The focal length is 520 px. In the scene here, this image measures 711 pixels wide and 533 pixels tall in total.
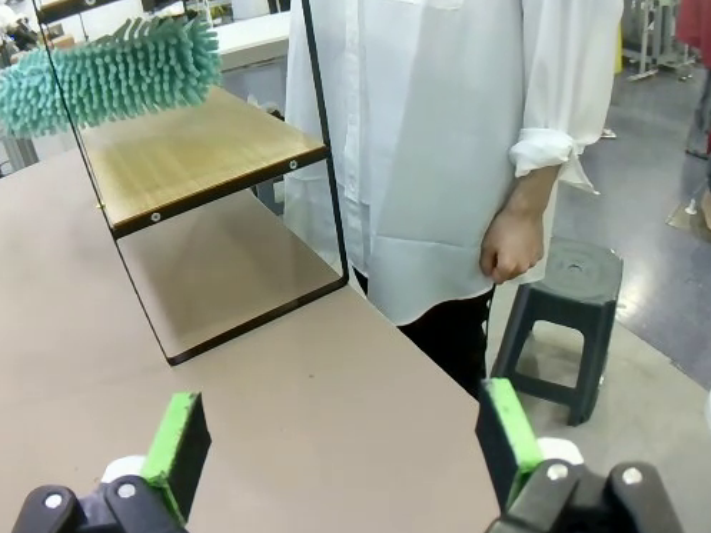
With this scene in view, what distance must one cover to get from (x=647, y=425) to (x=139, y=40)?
4.726ft

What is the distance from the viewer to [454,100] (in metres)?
0.548

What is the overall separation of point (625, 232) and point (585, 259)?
0.867 metres

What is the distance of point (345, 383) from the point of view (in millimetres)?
442

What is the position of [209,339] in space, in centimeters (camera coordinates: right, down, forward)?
(-14.6, 7.4, 50.0)

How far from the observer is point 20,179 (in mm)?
922

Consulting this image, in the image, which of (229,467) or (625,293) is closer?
(229,467)

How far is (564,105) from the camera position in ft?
1.731

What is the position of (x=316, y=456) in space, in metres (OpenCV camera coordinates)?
(-0.029, 0.149, 0.383)

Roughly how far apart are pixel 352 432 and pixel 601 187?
2.221 m

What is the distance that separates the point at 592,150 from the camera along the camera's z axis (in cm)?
254.1

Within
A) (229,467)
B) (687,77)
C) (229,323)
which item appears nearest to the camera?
(229,467)

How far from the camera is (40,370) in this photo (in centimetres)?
47.4

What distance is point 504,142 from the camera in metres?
0.581

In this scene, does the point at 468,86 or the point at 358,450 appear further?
the point at 468,86

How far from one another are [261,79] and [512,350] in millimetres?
2318

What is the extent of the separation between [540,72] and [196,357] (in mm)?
468

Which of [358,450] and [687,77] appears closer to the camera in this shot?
[358,450]

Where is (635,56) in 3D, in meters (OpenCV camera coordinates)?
(2.401, -1.741, 3.657)

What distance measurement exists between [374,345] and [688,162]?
267.5 cm

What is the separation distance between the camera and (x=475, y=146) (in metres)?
0.579

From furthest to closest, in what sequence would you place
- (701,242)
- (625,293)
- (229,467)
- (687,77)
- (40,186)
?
(687,77)
(701,242)
(625,293)
(40,186)
(229,467)

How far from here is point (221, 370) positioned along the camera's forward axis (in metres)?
0.466
